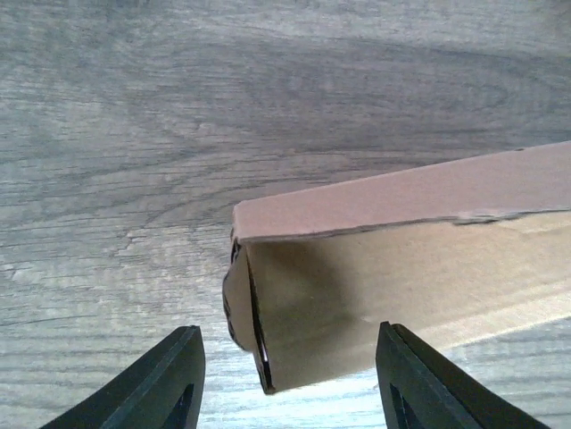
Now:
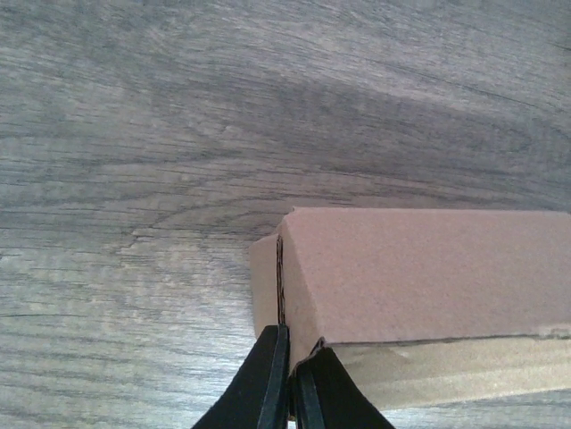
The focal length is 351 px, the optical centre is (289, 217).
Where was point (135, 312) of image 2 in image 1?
[139, 307]
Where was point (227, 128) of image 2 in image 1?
[201, 125]
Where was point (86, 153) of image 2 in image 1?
[75, 167]
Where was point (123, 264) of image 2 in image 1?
[122, 265]
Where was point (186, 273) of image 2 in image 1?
[180, 266]
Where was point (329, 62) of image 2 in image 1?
[291, 46]
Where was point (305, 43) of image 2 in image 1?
[265, 32]
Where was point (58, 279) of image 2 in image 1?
[67, 285]
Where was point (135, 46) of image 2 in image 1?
[105, 62]
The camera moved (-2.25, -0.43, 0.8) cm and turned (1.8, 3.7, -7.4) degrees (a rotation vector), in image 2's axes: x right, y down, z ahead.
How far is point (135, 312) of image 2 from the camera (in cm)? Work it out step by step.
In image 1: (139, 307)
Lens distortion: small
Corrected for the turn = (139, 307) rotated by (-1.8, -3.7, 7.4) degrees = (98, 299)
Shift in x = 98 − 135 = -37 px
Pixels from centre = 98 − 289 = -191 px
Depth = (focal length × move right − pixels from centre × move ahead) / shift = (351 × (-2.25) − (-191) × 0.8) / (-37) = (-789.75 − (-152.8)) / (-37) = -636.95 / (-37) = 17.2 cm
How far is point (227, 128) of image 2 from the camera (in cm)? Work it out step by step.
In image 1: (201, 125)
Lens distortion: small
Corrected for the turn = (201, 125) rotated by (-1.8, -3.7, 7.4) degrees = (189, 123)
Shift in x = 189 − 227 = -38 px
Pixels from centre = 189 − 289 = -100 px
Depth = (focal length × move right − pixels from centre × move ahead) / shift = (351 × (-2.25) − (-100) × 0.8) / (-38) = (-789.75 − (-80)) / (-38) = -709.75 / (-38) = 18.7 cm
